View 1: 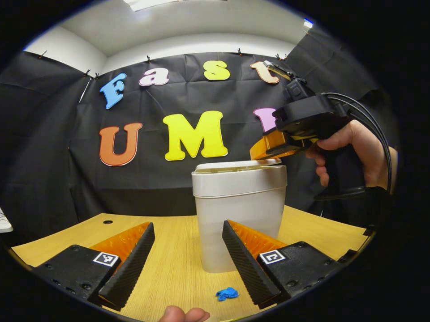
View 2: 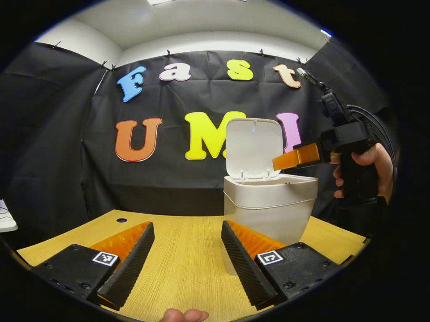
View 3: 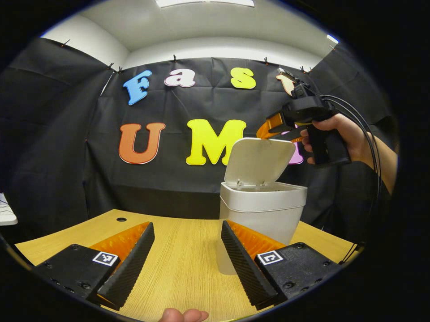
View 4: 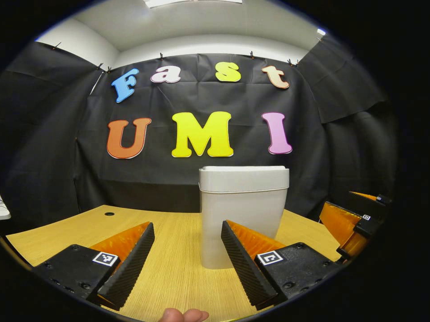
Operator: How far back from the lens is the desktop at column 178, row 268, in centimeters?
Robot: 26.0 cm
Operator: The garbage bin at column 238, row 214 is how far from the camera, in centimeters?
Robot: 26.1 cm
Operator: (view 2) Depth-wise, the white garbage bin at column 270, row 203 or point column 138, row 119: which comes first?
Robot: the white garbage bin at column 270, row 203
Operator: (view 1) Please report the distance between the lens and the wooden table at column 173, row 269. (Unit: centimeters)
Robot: 26.2 cm
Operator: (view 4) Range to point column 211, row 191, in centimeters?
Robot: 26.0 cm
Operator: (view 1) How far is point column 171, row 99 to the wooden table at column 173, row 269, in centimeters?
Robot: 100.6 cm
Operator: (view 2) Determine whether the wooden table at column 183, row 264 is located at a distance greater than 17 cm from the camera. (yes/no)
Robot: yes
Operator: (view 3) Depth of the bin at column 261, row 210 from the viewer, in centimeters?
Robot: 26.4 cm
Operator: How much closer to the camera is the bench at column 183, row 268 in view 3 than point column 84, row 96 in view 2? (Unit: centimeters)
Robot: 28.1 cm
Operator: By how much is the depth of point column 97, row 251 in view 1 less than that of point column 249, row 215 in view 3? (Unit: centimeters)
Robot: 21.1 cm
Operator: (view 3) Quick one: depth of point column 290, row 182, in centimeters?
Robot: 83.7 cm
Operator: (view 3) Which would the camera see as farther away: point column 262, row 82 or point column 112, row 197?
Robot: point column 262, row 82
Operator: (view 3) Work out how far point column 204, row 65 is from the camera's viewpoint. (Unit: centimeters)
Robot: 91.0 cm
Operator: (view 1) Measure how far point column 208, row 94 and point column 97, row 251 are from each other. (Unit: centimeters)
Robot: 102.0 cm
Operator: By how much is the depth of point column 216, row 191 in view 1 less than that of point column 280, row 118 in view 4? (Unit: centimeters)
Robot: 61.7 cm
